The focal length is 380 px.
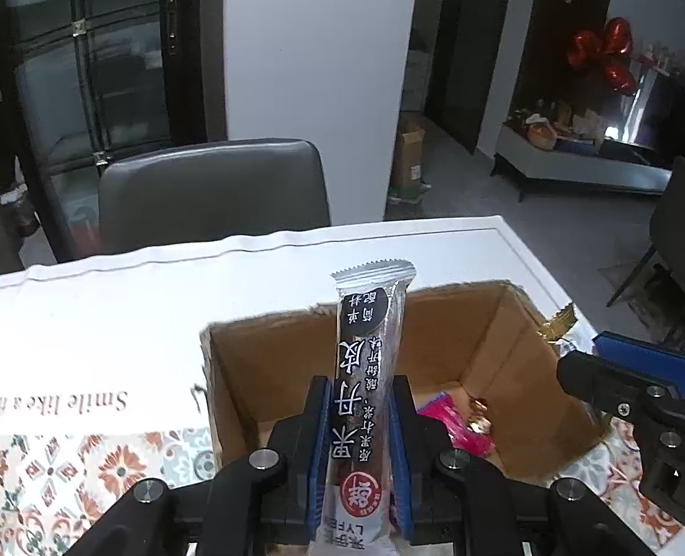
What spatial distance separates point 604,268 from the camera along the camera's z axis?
177.0 cm

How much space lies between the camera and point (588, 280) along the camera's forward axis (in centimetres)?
167.8

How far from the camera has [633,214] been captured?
7.629ft

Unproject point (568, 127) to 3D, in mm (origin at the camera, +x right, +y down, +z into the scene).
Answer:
(1474, -1013, 2065)

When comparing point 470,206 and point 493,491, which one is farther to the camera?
point 470,206

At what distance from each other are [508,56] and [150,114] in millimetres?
2160

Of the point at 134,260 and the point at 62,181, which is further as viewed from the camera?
the point at 62,181

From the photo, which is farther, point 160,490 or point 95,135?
point 95,135

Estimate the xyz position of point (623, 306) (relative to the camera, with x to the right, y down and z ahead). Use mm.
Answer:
(1412, 131, 1546)

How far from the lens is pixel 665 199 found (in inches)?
42.30

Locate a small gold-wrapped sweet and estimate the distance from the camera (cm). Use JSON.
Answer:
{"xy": [478, 406], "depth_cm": 34.4}

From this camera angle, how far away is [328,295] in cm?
47.9

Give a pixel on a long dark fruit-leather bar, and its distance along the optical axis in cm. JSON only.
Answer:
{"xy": [366, 397], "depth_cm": 11.1}

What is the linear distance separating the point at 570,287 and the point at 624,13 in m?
2.11

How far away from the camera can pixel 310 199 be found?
0.59 metres

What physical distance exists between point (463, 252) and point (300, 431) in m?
0.51

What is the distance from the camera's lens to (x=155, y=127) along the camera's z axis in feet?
3.87

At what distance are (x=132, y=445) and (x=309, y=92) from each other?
3.753 ft

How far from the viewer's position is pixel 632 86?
67.17 inches
